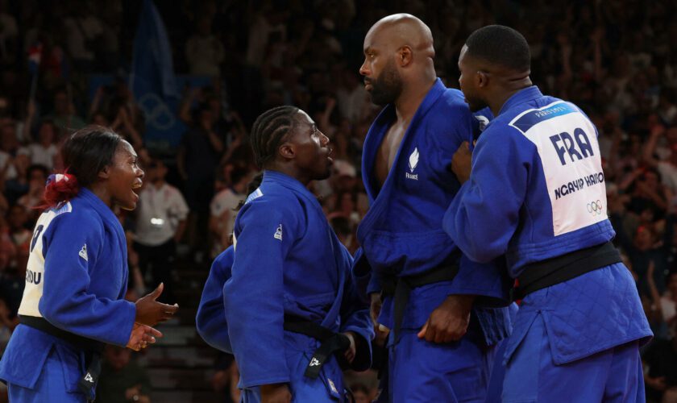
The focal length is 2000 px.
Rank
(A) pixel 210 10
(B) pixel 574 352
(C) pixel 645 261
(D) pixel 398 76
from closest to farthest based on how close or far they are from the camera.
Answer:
(B) pixel 574 352 < (D) pixel 398 76 < (C) pixel 645 261 < (A) pixel 210 10

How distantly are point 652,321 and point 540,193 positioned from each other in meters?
12.0

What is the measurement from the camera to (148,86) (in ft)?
79.5

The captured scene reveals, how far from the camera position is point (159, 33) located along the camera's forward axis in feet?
80.7

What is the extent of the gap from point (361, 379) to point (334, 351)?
8688mm

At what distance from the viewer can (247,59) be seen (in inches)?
1048

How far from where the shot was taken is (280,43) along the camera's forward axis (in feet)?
86.0

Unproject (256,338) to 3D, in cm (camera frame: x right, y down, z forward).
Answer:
(-32, 53, 770)

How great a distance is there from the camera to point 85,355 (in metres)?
8.48

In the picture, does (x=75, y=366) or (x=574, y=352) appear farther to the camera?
(x=75, y=366)

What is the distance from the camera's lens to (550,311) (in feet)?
23.0

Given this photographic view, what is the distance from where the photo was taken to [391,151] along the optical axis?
27.4ft

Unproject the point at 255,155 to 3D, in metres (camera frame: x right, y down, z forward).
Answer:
(-0.36, -0.20, 8.70)

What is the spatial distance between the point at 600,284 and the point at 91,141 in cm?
271

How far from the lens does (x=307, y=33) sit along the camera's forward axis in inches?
1061

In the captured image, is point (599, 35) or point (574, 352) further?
point (599, 35)

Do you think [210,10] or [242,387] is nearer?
[242,387]

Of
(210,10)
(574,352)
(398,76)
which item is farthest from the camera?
(210,10)

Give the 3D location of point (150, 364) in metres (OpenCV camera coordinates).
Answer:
(-1.73, 1.50, 18.42)

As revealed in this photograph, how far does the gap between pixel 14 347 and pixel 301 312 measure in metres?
1.24

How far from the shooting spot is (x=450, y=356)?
7707 mm

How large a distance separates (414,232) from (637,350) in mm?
1138

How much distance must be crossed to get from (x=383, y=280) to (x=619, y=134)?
54.7 feet
